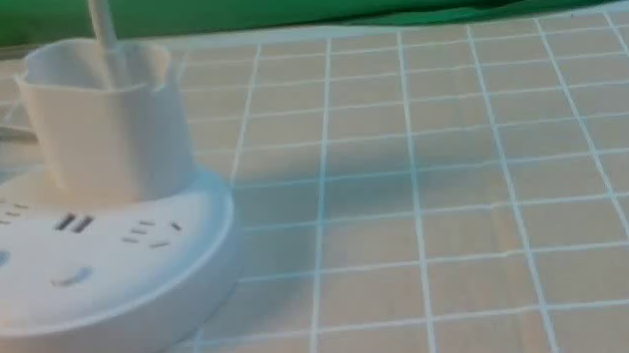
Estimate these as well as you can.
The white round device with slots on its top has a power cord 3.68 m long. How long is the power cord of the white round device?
Its power cord is 3.68 m long.
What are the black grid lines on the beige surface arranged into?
The grid lines are white rather than black, and they form squares or rectangles across the surface.
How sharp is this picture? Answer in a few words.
Soft and somewhat blurry.
From where this photo was taken, how far away is the spot at pixel (78, 289) (cm)? Roughly is fine.
Approx. 36 cm.
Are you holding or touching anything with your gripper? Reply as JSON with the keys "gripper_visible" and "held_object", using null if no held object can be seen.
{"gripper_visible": false, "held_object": null}
